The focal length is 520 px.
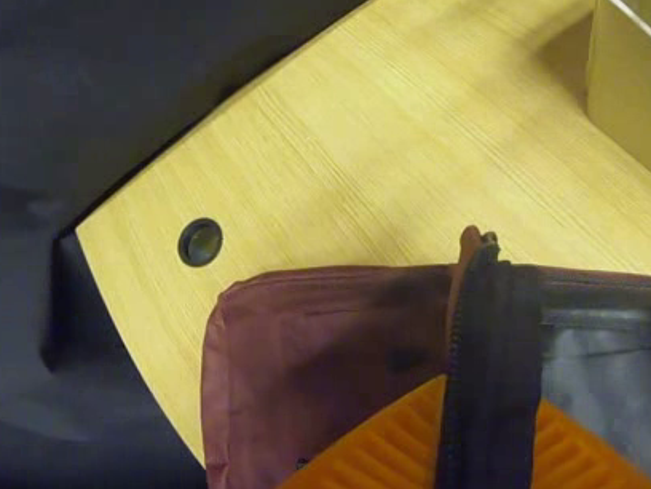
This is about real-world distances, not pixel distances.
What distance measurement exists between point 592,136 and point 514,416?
0.419m

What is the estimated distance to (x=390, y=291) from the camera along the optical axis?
0.386 meters

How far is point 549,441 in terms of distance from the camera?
0.102 m

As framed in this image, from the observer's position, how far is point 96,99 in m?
0.445

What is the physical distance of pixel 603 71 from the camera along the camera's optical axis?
1.149 ft

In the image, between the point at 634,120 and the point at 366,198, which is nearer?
the point at 634,120

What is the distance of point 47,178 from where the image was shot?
0.508 metres

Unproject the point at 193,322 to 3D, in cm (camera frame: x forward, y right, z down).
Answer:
(51.4, -13.8, 9.1)

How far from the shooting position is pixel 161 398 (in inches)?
19.75

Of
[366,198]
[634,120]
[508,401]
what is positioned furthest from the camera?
[366,198]

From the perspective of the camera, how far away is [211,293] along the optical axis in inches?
20.37

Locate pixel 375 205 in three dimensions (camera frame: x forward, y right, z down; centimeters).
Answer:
(48.5, 4.8, -4.2)

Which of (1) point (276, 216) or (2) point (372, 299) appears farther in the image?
(1) point (276, 216)

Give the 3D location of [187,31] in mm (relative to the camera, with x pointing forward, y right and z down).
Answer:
(426, -139, -214)

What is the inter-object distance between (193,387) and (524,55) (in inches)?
20.60

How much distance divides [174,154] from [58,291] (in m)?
0.245

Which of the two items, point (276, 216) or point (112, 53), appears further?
point (276, 216)

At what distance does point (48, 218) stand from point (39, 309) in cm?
12.2

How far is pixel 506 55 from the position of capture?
48.8 cm

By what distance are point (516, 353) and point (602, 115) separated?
0.391m

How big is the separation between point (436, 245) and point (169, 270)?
0.288 m

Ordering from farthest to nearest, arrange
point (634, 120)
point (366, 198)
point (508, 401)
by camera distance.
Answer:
1. point (366, 198)
2. point (634, 120)
3. point (508, 401)

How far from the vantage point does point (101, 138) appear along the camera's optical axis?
1.638ft
